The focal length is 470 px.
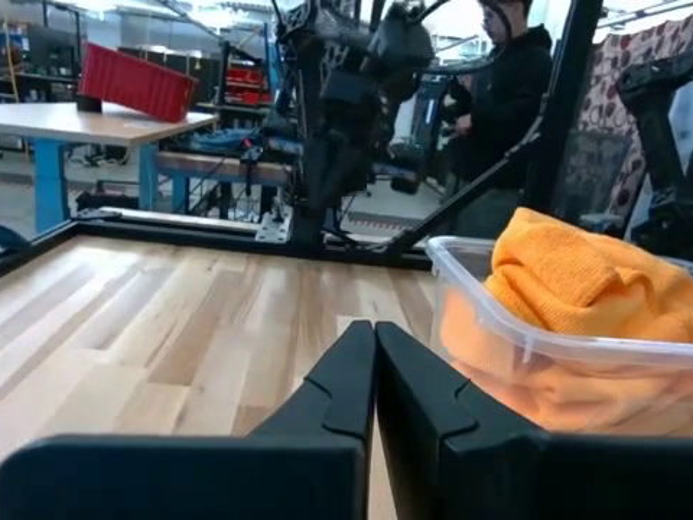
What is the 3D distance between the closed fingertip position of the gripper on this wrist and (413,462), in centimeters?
3.9

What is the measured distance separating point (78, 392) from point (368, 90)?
0.385m

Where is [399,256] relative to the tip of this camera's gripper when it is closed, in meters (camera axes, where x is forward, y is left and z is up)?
(0.678, -0.080, 0.026)

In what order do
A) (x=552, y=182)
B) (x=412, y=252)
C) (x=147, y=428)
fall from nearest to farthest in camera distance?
(x=147, y=428), (x=552, y=182), (x=412, y=252)

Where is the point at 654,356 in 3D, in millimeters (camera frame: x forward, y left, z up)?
(231, -151, -47)

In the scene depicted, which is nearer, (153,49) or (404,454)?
(404,454)

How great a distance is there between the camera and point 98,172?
3167mm

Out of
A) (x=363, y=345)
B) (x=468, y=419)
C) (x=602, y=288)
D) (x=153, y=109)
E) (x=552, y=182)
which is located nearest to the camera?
(x=468, y=419)

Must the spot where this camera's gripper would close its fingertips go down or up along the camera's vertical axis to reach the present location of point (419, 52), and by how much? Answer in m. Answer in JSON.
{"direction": "up", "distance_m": 0.236}

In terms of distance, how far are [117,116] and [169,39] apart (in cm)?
223.3

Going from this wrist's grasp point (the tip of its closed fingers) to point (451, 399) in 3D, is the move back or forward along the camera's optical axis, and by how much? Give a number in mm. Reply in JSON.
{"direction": "back", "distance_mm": 42}

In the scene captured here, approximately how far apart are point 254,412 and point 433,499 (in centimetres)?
34.0

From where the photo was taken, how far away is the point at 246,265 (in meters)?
0.703

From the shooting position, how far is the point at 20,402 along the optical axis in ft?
1.152

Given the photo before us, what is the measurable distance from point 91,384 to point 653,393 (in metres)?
0.402

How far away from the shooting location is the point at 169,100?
197.1 cm

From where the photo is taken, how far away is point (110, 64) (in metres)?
1.925

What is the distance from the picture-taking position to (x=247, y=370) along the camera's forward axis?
435mm

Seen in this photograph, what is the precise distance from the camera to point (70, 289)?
54.6cm

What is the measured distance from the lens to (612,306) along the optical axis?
0.911 feet

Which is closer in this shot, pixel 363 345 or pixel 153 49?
pixel 363 345

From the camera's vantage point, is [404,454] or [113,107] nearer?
[404,454]

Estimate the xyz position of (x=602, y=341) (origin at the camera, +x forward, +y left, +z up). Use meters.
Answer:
(0.235, -0.128, -0.041)

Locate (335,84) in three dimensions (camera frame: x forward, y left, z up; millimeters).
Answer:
(482, 12, 180)

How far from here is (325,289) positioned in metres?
0.649

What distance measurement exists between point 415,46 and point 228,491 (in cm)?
52.1

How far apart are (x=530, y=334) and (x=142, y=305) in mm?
445
